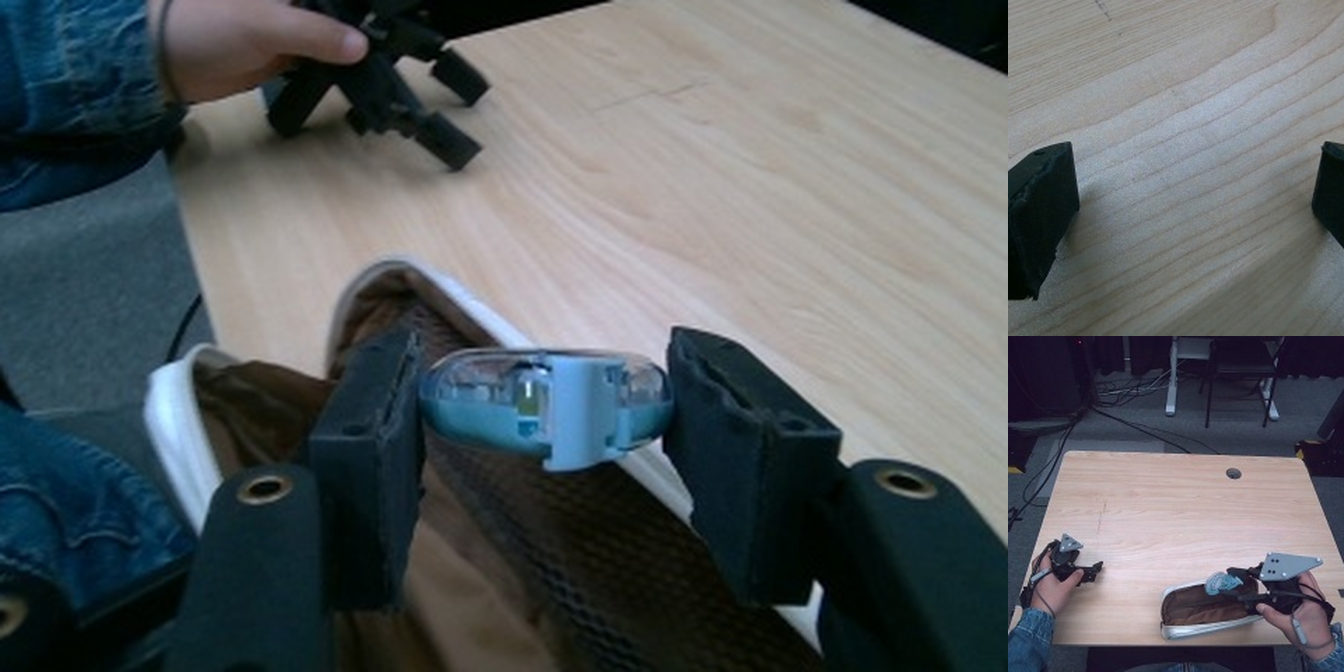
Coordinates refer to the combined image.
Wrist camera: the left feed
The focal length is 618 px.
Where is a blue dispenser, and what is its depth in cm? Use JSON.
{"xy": [545, 403], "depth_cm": 8.1}
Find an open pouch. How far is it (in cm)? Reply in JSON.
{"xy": [245, 403], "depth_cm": 20.2}
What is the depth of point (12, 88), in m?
0.317
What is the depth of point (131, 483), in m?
0.287
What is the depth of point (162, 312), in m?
1.189
